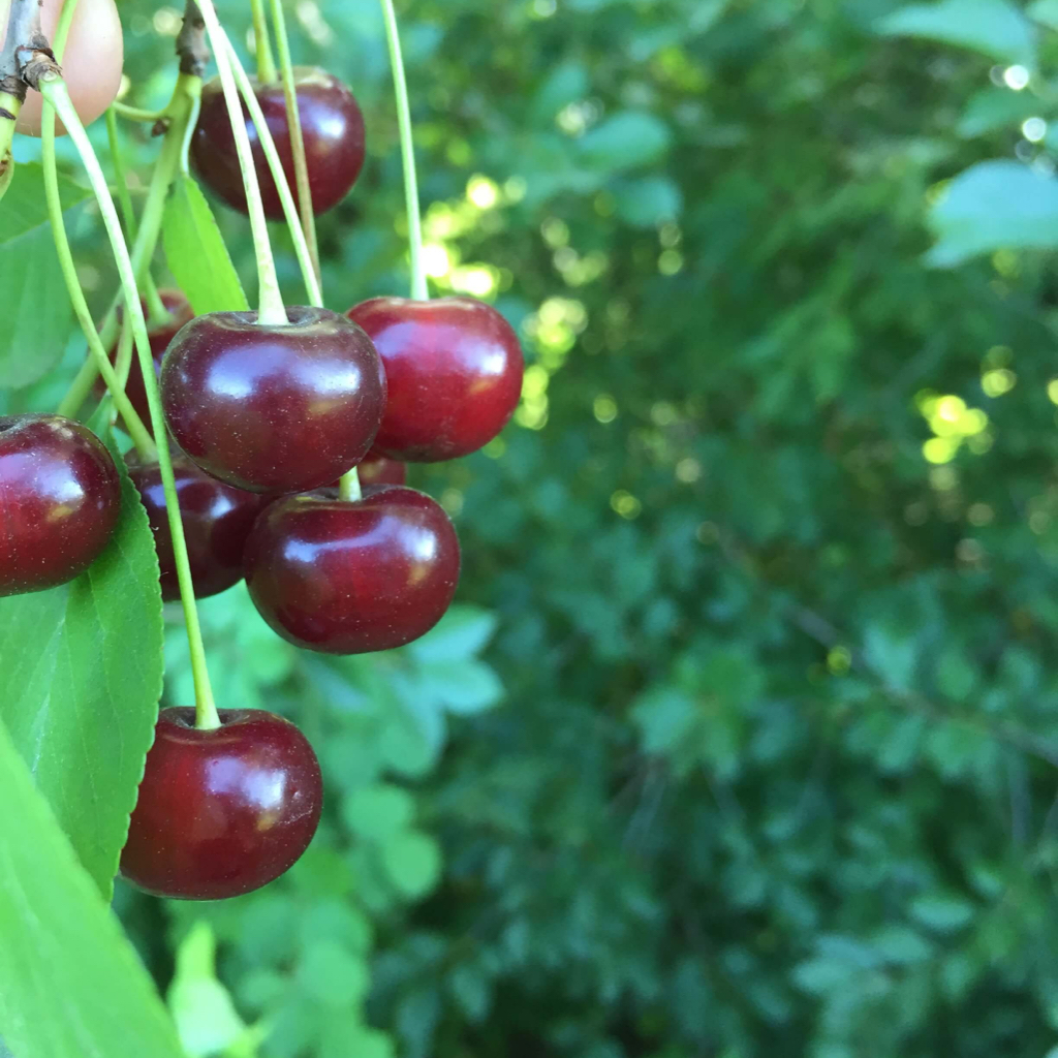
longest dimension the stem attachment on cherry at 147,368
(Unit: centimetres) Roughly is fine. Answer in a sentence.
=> At full length, the stem attachment on cherry at 147,368 measures close to 6 cm.
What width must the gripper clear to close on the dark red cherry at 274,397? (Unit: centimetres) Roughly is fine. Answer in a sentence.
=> The true width of the dark red cherry at 274,397 is 2 cm.
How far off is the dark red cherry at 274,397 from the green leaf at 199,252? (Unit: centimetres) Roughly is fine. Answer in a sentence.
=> Taking depth into account, the green leaf at 199,252 and the dark red cherry at 274,397 are 3 cm apart.
